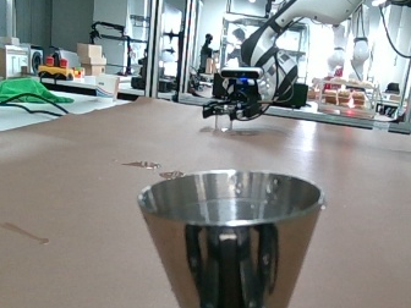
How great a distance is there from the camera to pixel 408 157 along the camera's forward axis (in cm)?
110.8

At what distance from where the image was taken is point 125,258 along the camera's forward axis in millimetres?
377

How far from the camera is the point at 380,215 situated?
574 mm

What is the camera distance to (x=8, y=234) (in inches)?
15.97

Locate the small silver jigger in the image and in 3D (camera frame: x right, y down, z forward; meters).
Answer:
[229,236], at (0.005, 0.018, 0.103)

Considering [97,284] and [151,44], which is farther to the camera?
[151,44]

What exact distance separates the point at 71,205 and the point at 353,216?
31.9 cm

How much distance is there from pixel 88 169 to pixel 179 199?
53.3 cm

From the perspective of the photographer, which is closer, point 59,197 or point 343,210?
point 59,197

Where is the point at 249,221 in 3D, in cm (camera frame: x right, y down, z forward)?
(1.0, 1.5, 10.3)

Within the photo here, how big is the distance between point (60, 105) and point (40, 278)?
1115 mm

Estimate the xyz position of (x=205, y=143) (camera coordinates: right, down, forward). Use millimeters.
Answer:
(4, -19, 974)

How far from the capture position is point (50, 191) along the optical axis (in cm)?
53.7

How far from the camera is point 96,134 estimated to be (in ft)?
3.09

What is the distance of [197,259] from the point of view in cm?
10.7

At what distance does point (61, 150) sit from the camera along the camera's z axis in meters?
0.76

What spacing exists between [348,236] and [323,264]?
0.10 m

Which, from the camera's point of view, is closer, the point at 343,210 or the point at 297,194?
the point at 297,194
